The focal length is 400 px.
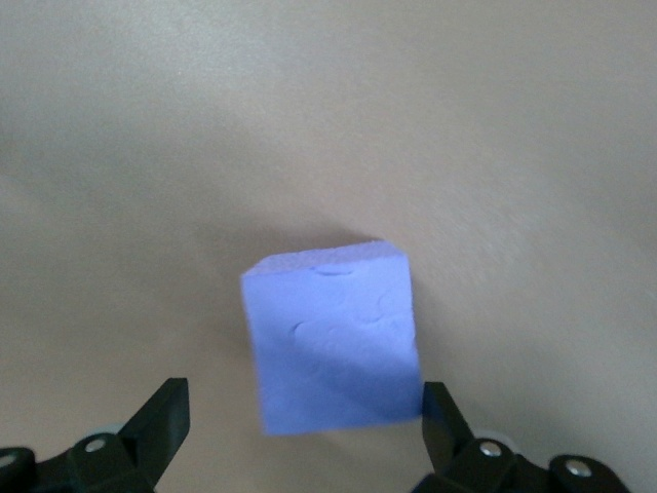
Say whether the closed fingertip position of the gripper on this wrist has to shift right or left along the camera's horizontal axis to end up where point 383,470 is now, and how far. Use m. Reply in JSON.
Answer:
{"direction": "right", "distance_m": 0.037}

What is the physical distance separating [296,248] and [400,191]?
2.21 inches

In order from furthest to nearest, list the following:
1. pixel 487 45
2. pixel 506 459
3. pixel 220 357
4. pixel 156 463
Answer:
pixel 220 357, pixel 487 45, pixel 156 463, pixel 506 459

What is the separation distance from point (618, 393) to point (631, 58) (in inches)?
6.25

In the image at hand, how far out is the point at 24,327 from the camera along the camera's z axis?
0.652ft

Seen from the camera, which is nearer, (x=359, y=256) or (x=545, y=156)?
(x=359, y=256)

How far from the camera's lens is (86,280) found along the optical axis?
0.195m

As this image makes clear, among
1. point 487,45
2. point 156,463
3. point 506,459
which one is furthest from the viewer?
point 487,45

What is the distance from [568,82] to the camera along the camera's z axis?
0.585 ft

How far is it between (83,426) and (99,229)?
10.4 centimetres

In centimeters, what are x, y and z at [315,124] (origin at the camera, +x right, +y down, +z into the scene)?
(-0.7, -5.8, 18.3)

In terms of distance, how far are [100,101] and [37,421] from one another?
166 mm

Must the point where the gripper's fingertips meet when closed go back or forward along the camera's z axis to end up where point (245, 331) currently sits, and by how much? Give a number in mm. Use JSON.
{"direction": "forward", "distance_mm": 32}

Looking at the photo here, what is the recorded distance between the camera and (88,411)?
8.02 inches

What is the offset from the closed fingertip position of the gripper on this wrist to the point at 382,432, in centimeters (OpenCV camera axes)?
(3.6, 3.0, 3.7)

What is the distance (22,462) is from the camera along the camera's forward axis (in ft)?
0.314

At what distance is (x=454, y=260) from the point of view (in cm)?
19.0

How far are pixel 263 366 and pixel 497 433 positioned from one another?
0.450 feet

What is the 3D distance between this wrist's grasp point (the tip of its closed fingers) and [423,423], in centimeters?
4.8

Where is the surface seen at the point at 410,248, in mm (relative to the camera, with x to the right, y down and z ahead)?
(37, -1, 189)

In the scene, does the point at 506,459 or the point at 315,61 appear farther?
the point at 315,61

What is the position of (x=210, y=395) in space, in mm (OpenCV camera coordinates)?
(-61, 74, 201)

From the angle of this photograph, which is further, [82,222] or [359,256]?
[82,222]

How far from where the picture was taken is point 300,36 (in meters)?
0.178

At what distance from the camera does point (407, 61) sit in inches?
7.04

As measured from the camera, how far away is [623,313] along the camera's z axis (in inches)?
7.53

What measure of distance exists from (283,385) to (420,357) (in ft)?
0.286
